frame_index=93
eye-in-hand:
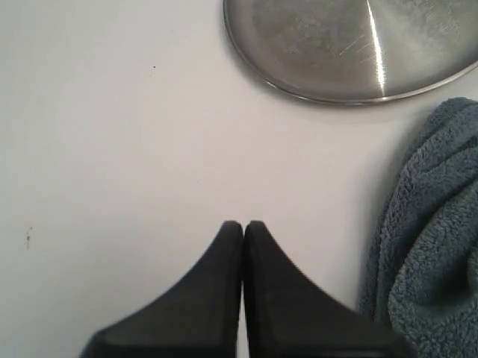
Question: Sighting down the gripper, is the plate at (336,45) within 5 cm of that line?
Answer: No.

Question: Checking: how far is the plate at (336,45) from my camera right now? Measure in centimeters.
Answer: 32.0 cm.

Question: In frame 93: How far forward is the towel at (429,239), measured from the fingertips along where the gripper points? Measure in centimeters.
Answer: 7.3 cm.

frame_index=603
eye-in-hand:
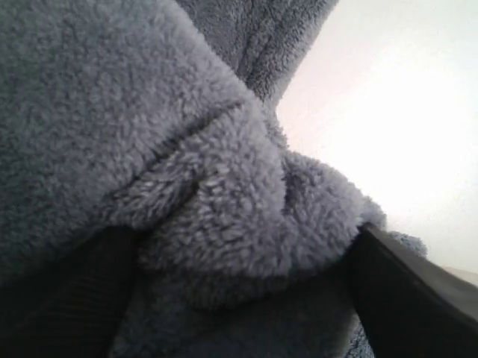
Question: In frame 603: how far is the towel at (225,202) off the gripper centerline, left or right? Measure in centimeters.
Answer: Left by 0.5 cm.

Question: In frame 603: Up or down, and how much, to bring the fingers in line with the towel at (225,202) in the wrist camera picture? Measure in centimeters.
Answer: Up by 3.1 cm.

